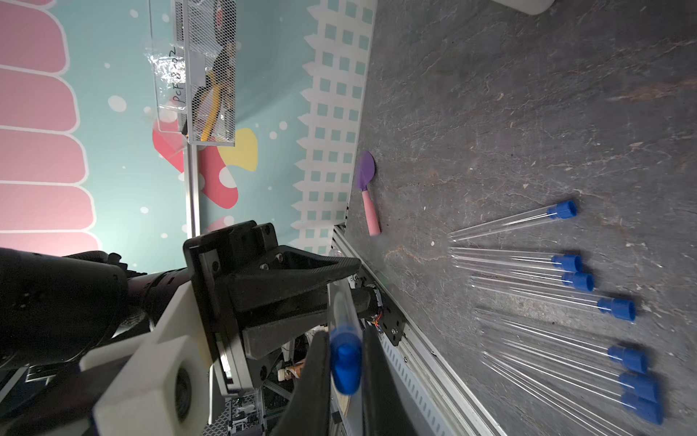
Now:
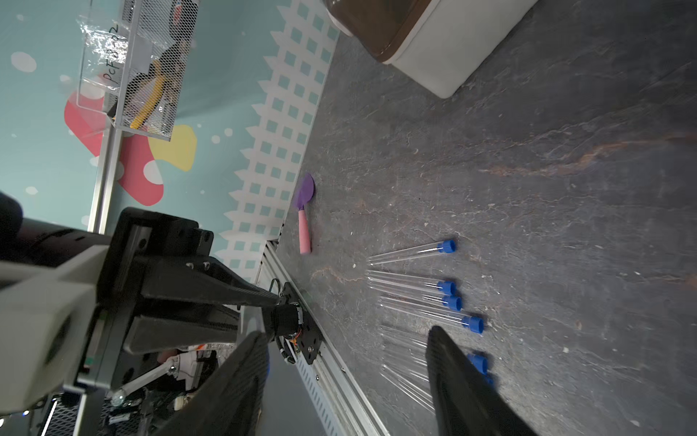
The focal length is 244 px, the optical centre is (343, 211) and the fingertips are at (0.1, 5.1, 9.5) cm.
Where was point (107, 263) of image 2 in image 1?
[197, 294]
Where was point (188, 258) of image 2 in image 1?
[260, 259]
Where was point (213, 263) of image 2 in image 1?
[285, 252]
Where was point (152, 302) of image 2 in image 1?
[250, 312]
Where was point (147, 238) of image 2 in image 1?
[217, 260]
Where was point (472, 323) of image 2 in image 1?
[617, 308]
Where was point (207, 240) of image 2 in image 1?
[269, 233]
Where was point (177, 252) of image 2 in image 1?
[248, 257]
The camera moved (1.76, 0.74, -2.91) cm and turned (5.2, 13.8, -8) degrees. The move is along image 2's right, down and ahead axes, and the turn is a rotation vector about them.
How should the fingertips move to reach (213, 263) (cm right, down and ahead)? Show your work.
In image 1: (285, 252)
Lens distortion: small
Corrected for the turn = (285, 252) rotated by (-5.2, -13.8, 8) degrees = (208, 266)
Shift in x = 208 - 213 = -5 px, too small to triangulate
Estimated depth: about 19.3 cm
Right of the camera: about -10.2 cm
Down from the camera: about 3.9 cm
From the fingertips = (right, down, depth) - fingertips = (-10.2, 3.9, 19.3) - (0.1, 5.1, 9.5) = (-10.3, -1.2, 9.8) cm
Between the fingers? no
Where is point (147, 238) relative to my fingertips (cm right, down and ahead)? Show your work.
In image 1: (217, 260)
Lens distortion: small, but non-square pixels can throw off triangulation
Estimated depth: about 16.2 cm
Right of the camera = (x - centre x) * depth / focal length = (147 - 343) * 16.2 / 244 = -13.0 cm
Down from the camera = (y - centre y) * depth / focal length = (238 - 211) * 16.2 / 244 = 1.8 cm
From the fingertips = (right, down, depth) - fingertips = (-13.0, 1.8, 16.2) - (0.1, 5.1, 9.5) = (-13.1, -3.3, 6.7) cm
Between the fingers? no
